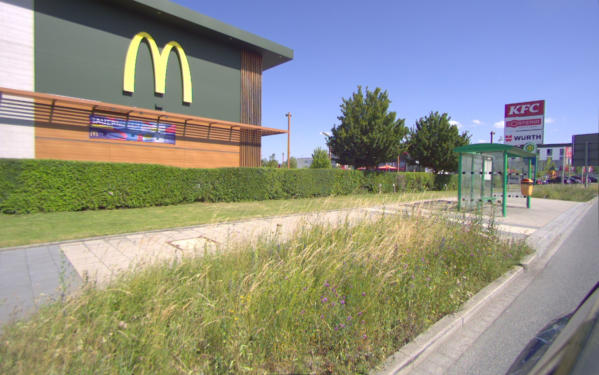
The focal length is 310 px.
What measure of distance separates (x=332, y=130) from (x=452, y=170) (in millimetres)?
12219

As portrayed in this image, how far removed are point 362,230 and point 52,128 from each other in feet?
46.4

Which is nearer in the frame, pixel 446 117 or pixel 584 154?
pixel 446 117

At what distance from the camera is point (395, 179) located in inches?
816

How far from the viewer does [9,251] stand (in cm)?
503

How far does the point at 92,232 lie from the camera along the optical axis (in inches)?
249

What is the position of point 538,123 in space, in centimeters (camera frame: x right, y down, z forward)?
(6014, -1433, 7676)

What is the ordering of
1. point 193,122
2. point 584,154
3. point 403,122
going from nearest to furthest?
point 193,122, point 403,122, point 584,154

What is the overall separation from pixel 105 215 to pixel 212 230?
3.58 m

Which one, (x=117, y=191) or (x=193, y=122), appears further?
(x=193, y=122)

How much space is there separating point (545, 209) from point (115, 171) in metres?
16.6

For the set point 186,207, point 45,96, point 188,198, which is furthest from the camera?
point 45,96

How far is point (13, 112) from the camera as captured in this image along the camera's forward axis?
1246 centimetres

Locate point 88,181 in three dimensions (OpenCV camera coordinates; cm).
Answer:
(-610, -8, 914)

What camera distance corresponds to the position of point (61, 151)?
44.4ft

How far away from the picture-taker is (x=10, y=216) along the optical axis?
792 cm

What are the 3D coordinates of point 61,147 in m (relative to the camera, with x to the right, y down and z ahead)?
(-10.22, -1.51, 13.53)

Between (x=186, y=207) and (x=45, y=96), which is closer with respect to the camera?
(x=186, y=207)

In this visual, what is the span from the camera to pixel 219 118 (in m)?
18.5

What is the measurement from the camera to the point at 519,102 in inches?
3118

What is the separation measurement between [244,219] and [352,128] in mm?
11466

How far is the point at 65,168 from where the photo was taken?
877cm

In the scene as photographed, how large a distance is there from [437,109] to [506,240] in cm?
2216
